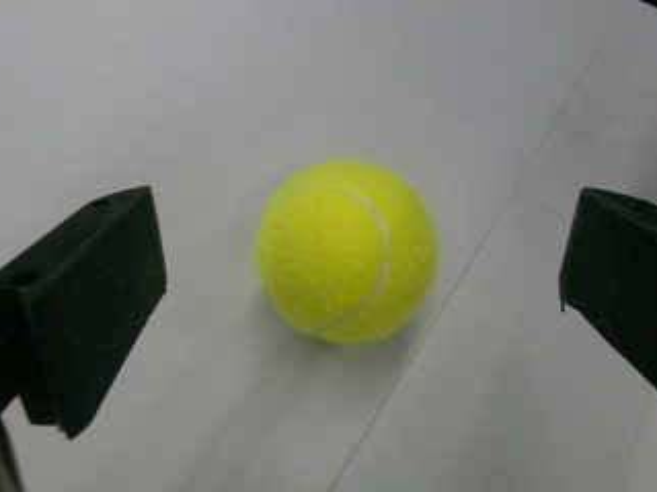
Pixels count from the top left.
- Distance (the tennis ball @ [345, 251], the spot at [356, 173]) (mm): 28
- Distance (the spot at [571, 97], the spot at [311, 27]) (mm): 173
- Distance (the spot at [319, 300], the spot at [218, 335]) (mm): 59
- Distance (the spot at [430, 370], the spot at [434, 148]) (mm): 123
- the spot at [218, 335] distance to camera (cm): 17.8
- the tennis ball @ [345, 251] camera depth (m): 0.134
